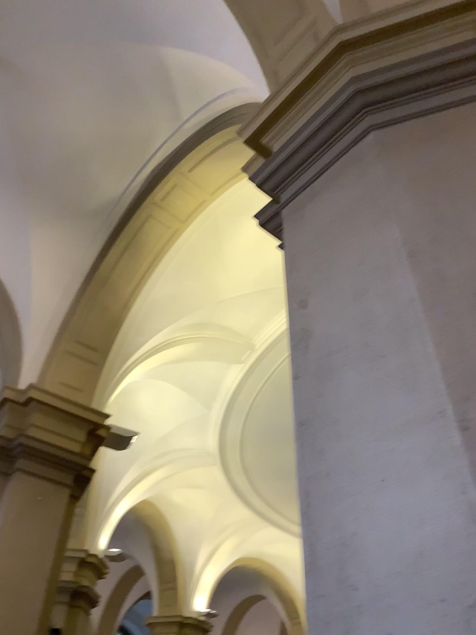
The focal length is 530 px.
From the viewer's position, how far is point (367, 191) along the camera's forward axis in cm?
212

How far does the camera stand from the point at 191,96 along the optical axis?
186 inches

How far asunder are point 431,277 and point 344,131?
107 cm

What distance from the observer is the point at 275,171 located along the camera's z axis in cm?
272

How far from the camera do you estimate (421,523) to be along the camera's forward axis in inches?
50.3

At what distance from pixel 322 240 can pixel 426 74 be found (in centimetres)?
88

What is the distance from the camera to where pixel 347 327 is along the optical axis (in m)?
1.83

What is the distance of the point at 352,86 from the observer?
2.45 m

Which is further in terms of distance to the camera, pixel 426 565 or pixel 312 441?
pixel 312 441

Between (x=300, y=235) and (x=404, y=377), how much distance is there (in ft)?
3.39

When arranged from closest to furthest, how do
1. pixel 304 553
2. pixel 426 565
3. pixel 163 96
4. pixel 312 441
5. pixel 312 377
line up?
pixel 426 565 → pixel 304 553 → pixel 312 441 → pixel 312 377 → pixel 163 96

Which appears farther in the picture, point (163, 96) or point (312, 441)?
point (163, 96)

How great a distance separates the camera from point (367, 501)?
1432 mm

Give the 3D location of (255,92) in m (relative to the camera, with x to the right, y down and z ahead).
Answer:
(0.12, -1.66, 3.91)

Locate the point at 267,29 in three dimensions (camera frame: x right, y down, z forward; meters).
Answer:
(0.19, -1.85, 3.42)

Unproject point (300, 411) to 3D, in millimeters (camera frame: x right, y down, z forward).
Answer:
(210, 329, 1818)

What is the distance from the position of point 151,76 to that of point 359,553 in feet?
14.3

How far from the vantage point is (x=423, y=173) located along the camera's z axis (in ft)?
6.55

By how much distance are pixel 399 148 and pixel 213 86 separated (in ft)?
8.82

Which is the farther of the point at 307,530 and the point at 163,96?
the point at 163,96

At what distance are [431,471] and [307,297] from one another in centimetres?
93

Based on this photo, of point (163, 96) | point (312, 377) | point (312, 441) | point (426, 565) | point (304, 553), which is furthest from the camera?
point (163, 96)

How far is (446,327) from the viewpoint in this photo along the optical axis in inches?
59.9
